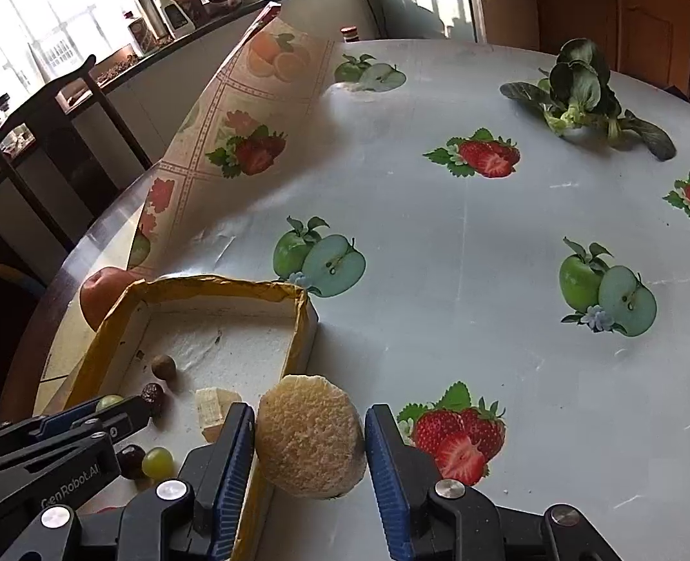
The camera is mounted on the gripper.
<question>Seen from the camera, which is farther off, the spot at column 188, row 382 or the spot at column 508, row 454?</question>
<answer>The spot at column 188, row 382</answer>
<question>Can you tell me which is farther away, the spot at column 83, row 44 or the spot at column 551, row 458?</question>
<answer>The spot at column 83, row 44</answer>
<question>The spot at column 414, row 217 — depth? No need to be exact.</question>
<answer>35 cm</answer>
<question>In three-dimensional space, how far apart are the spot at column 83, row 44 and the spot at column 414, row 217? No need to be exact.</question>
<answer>143 cm</answer>
